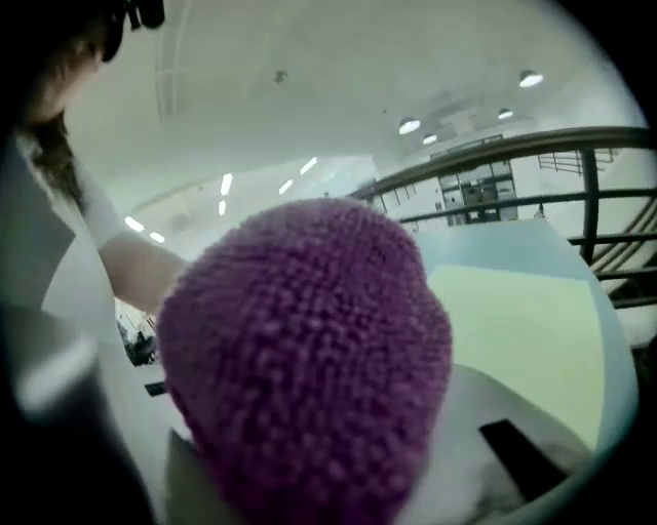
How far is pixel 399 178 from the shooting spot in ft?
2.006

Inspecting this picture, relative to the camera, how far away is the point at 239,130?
209.4 centimetres

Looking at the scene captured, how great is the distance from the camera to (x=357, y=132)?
3513mm

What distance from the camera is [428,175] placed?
52.8cm

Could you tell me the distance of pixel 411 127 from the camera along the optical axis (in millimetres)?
2794
